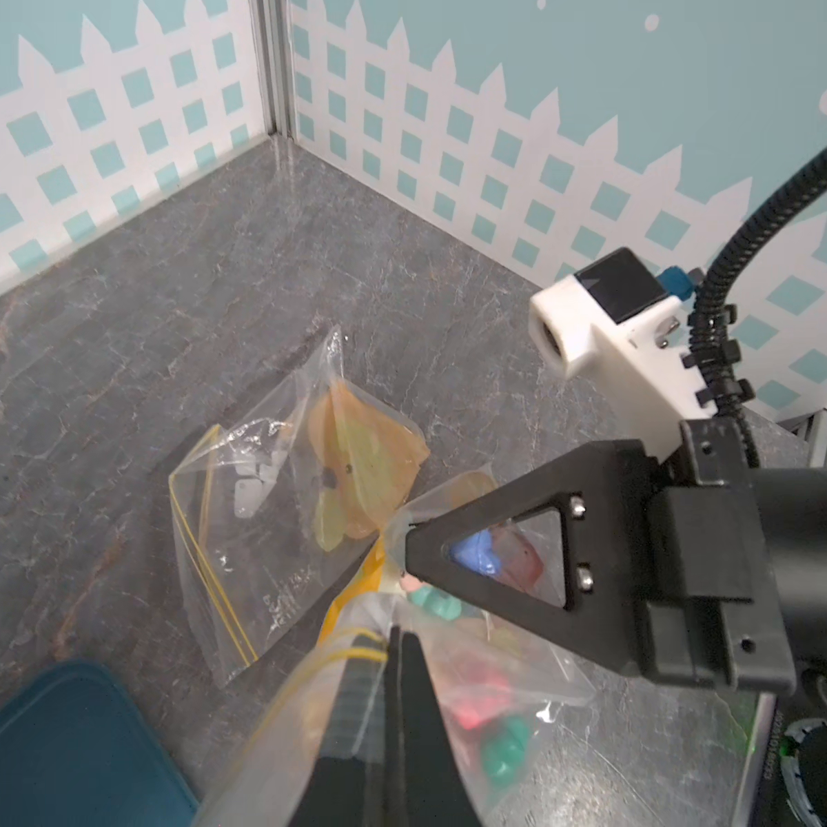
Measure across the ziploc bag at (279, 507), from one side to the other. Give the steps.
Physical size ≈ 15.2 cm
Edge pixels: (206, 432), (342, 572)
Size in pixels = sqrt((342 - 206)^2 + (572 - 432)^2) = 195 px
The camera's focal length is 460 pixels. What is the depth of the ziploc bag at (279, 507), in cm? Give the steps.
Depth = focal length * physical size / size in pixels = 460 * 15.2 / 195 = 35.9 cm
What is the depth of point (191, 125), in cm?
57.1
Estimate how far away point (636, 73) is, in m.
0.389
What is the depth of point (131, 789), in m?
0.270
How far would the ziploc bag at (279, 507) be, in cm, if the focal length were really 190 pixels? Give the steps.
Depth = focal length * physical size / size in pixels = 190 * 15.2 / 195 = 14.8 cm
